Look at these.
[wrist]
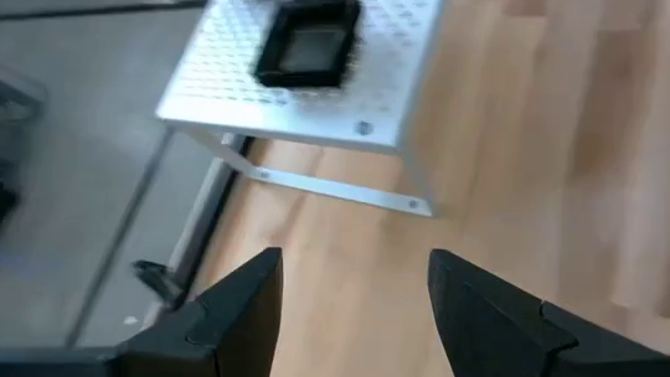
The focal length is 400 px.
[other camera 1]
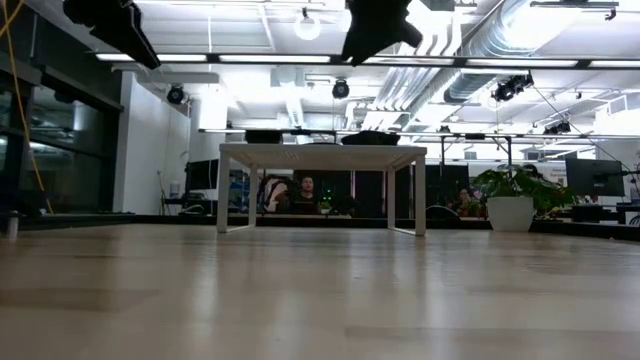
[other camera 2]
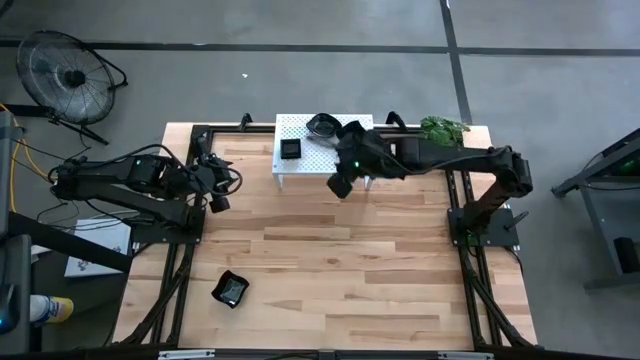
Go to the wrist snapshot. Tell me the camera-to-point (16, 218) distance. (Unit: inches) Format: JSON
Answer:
{"estimate_in": 87.3}
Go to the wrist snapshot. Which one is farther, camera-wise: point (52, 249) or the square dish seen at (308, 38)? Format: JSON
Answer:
{"estimate": "point (52, 249)"}
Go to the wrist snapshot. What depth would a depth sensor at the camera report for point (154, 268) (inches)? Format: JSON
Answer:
{"estimate_in": 16.8}
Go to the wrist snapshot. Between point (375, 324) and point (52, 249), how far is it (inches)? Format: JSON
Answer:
{"estimate_in": 86.6}
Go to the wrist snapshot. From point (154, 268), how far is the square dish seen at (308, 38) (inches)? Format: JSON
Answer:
{"estimate_in": 11.9}
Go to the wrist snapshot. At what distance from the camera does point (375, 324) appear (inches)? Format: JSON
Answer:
{"estimate_in": 13.3}
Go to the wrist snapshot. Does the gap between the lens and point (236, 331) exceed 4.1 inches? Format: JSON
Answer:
{"estimate": false}
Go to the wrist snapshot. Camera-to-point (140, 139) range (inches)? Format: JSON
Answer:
{"estimate_in": 79.2}
